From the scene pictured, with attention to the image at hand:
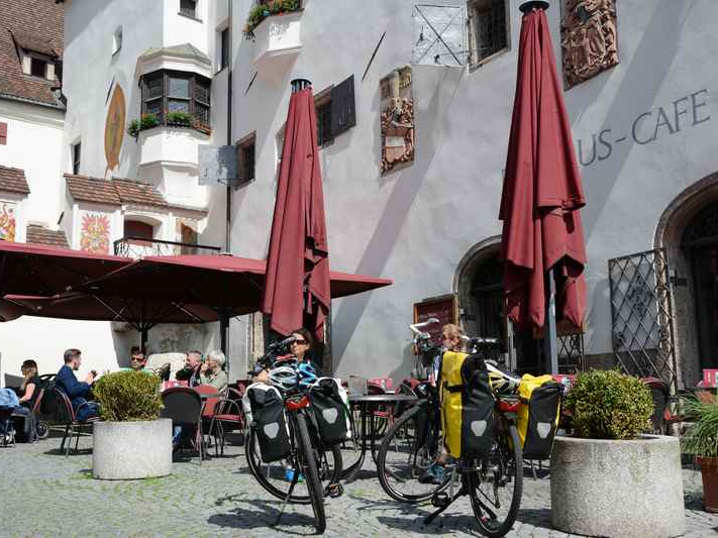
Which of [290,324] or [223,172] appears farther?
[223,172]

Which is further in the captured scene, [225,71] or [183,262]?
[225,71]

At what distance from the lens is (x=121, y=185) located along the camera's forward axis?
20983 mm

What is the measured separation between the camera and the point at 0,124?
86.1 ft

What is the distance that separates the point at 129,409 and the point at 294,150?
13.2 ft

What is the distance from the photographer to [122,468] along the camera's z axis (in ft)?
23.6

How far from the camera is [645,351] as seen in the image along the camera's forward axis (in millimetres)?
9523

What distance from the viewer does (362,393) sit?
26.2 ft

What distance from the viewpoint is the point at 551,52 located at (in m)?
7.85

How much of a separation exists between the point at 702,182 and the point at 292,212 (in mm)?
4698

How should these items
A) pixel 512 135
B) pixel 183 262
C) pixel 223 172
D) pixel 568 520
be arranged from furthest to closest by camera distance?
pixel 223 172 > pixel 183 262 > pixel 512 135 > pixel 568 520

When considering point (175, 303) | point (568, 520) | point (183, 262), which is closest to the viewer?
point (568, 520)

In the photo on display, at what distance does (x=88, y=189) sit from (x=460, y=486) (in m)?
17.6

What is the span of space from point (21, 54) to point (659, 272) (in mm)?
26542

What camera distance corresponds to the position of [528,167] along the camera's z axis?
7502mm

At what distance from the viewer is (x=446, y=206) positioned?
42.3 ft

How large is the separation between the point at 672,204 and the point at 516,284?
3.27 metres

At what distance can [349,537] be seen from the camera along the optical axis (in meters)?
4.70

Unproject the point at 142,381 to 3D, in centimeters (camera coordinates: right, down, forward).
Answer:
(-200, 103, 739)

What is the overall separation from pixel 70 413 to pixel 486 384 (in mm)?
6044

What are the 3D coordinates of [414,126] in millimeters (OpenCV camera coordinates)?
(946, -2427, 13720)

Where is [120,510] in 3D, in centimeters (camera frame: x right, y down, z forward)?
(-167, 169, 561)
